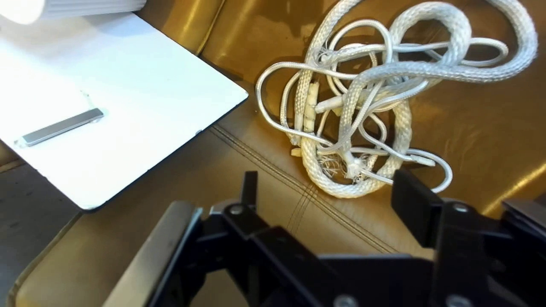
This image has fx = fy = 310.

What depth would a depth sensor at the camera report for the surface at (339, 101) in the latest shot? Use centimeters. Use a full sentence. The surface at (339, 101) in the latest shot lies at roughly 37.0 centimetres from the camera.
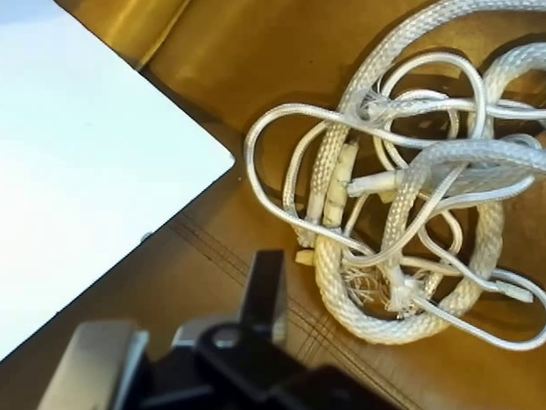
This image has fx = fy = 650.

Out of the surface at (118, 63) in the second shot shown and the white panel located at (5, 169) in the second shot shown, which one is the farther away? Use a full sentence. Checking the surface at (118, 63) in the second shot shown against the white panel located at (5, 169) in the second shot shown, the farther from the camera turns out to be the surface at (118, 63) in the second shot shown.
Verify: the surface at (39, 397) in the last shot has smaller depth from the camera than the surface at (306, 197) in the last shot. Yep
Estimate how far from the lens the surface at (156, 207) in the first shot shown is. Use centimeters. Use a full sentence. The distance from the camera to the surface at (156, 207) in the first shot shown is 29.2 centimetres.
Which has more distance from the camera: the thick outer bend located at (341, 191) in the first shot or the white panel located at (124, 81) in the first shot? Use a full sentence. From the camera's viewpoint, the farther of the white panel located at (124, 81) in the first shot and the thick outer bend located at (341, 191) in the first shot is the thick outer bend.
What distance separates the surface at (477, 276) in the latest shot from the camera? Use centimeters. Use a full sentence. The camera sees the surface at (477, 276) in the latest shot at a depth of 44.3 centimetres.
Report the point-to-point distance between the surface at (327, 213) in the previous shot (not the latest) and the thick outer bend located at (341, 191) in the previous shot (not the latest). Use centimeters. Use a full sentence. The distance separating the surface at (327, 213) in the previous shot (not the latest) and the thick outer bend located at (341, 191) in the previous shot (not the latest) is roughly 3.7 centimetres.
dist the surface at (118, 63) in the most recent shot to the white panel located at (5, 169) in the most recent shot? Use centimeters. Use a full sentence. The real-world distance between the surface at (118, 63) in the most recent shot and the white panel located at (5, 169) in the most recent shot is approximately 11.3 centimetres.
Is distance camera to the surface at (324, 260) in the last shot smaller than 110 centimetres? Yep
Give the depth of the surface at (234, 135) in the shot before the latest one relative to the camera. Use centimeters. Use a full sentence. Measured from the camera, the surface at (234, 135) in the shot before the latest one is 40.1 centimetres away.
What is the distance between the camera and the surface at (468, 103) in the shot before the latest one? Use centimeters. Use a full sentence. The surface at (468, 103) in the shot before the latest one lies at roughly 35.4 centimetres from the camera.
